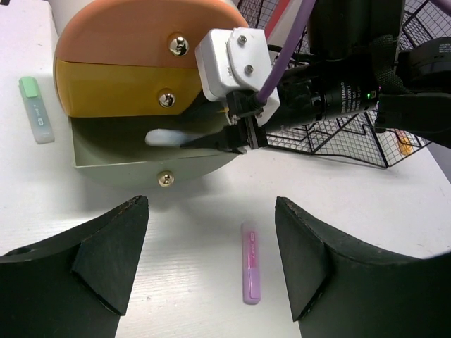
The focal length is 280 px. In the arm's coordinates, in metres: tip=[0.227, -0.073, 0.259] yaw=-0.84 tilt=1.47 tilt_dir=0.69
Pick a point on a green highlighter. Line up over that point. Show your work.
Green highlighter: at (39, 122)
Going straight down, the gripper lands at: (144, 287)
Error right in the image ≈ -0.186 m
Error up in the image ≈ 0.211 m
Image right, in the arm's axes = (cos(yaw), sin(yaw)) = (cos(-0.84), sin(-0.84)) = (0.667, -0.745)
Image up, in the arm's axes = (-sin(yaw), cos(yaw)) = (0.745, 0.667)
Move = error right × image right + error up × image up = -0.186 × (0.667, -0.745) + 0.211 × (0.745, 0.667) = (0.033, 0.279) m
Goal = tip + move = (0.227, -0.073) + (0.033, 0.279) = (0.260, 0.206) m
Distance to move = √(0.033² + 0.279²) = 0.281 m
Lined up before the move (within 0.02 m)? 0.281 ≥ 0.02, so no
